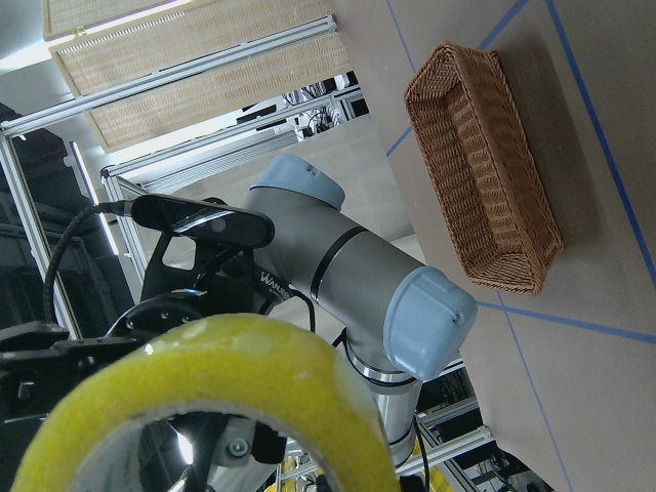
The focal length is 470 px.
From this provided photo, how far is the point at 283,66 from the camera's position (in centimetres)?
165.0

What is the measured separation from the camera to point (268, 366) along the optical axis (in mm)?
112

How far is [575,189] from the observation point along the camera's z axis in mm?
547

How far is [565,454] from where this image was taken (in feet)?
2.771

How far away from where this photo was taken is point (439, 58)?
2.040 ft

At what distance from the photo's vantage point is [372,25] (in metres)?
0.982

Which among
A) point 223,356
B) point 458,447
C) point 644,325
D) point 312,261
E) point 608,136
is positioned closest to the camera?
point 223,356

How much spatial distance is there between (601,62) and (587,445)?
602 millimetres

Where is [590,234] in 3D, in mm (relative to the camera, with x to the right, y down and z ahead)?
(307, -12, 551)

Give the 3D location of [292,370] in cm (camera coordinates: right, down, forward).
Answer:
(-0.8, 3.0, 11.2)

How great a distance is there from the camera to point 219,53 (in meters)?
1.214

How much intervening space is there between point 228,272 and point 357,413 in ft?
0.701

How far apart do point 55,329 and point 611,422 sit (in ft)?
2.311

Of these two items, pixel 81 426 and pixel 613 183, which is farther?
pixel 613 183

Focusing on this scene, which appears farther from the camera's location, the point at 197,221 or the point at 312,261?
the point at 312,261

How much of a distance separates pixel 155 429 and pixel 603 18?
1.575ft

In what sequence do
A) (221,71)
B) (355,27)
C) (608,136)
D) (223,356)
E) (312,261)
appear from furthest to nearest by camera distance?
(221,71) → (355,27) → (608,136) → (312,261) → (223,356)

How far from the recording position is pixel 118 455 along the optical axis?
128 mm

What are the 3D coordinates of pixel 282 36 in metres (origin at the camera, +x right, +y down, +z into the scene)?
(-0.118, -0.536, 1.218)

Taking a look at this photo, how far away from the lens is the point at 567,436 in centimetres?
80.9

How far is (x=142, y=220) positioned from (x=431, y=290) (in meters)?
0.200

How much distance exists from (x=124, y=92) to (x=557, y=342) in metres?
1.133

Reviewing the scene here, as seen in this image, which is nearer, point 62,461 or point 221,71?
point 62,461
